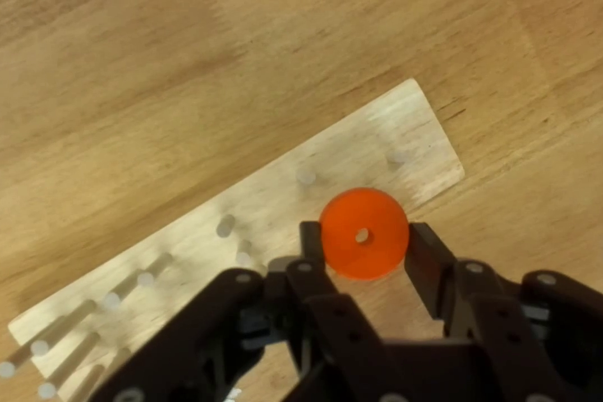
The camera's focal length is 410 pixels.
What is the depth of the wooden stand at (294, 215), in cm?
18.7
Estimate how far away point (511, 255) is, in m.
0.216
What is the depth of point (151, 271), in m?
0.162
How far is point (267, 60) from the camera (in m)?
0.192
